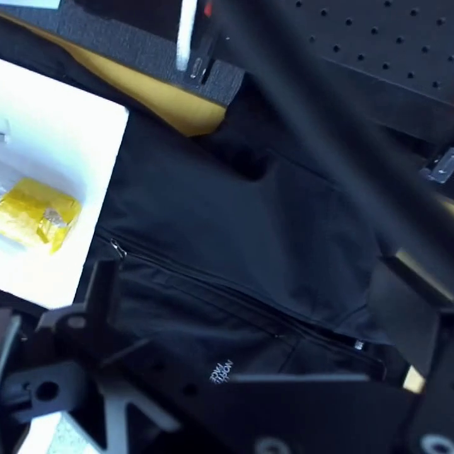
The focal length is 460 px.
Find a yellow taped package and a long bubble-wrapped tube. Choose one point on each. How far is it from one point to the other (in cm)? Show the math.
Yellow taped package: pixel (36, 210), depth ≈ 50.7 cm
Long bubble-wrapped tube: pixel (8, 205), depth ≈ 50.6 cm
Offset across the image ≈ 3.0 cm
Depth offset = 50.7 - 50.6 = 0.1 cm
Total distance = √(offset across the image² + depth offset²) = √(3.0² + 0.1²) = 3.0 cm
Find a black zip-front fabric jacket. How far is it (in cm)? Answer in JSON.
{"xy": [241, 238], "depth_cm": 54.5}
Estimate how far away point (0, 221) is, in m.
0.513
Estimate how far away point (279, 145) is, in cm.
49.5
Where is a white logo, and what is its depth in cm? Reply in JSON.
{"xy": [221, 367], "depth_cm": 61.0}
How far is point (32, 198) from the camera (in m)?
0.514
